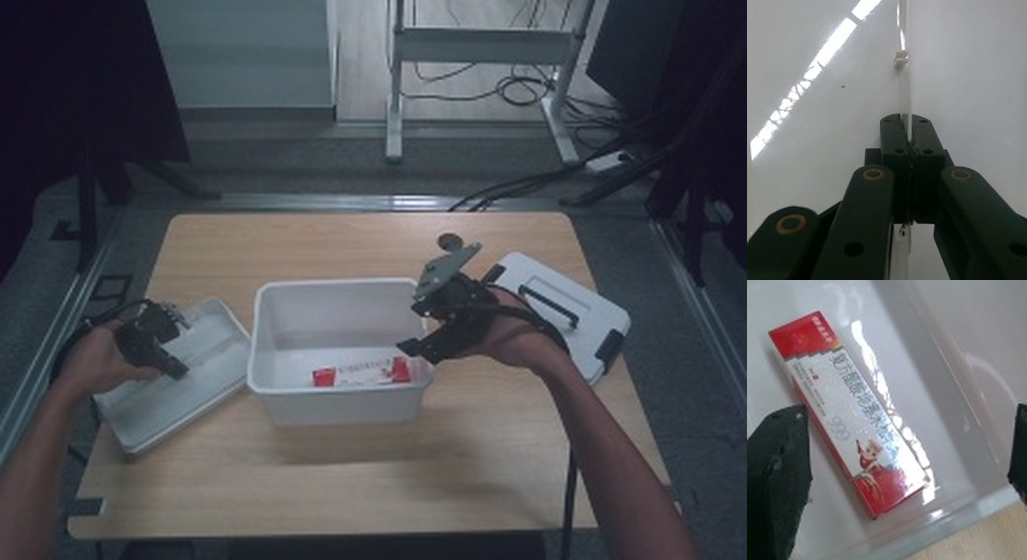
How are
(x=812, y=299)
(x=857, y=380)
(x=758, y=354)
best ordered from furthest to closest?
(x=812, y=299)
(x=758, y=354)
(x=857, y=380)

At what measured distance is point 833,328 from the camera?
11.30 inches

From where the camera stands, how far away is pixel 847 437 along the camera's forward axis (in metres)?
0.235

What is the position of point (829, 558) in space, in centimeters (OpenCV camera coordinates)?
(-3.5, 8.4, 23.0)

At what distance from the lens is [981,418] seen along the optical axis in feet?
0.902

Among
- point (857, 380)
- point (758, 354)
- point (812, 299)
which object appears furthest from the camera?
point (812, 299)

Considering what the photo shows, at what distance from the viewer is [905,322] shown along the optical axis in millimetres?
296

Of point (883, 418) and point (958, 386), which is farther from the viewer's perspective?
point (958, 386)

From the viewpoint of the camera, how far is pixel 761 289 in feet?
0.957

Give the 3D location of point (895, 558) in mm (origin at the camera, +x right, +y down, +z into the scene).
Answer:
(3, 43, 119)

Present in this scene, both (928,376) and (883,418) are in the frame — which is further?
(928,376)

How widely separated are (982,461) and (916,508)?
0.058m

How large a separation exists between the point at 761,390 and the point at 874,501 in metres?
0.114

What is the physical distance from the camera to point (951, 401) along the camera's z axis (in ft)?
0.913

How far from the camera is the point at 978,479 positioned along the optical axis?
0.261 meters

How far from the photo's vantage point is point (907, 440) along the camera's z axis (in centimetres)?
26.4

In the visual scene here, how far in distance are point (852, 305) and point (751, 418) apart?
0.386 feet

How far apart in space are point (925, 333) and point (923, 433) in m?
0.083

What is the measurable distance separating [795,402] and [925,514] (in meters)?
0.117

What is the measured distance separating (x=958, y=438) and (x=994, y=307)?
0.093 m

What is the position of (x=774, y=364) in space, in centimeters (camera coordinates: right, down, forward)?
(-8.2, -4.1, 27.2)

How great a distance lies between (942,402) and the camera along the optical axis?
0.277 m

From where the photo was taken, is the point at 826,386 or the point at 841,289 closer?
the point at 826,386
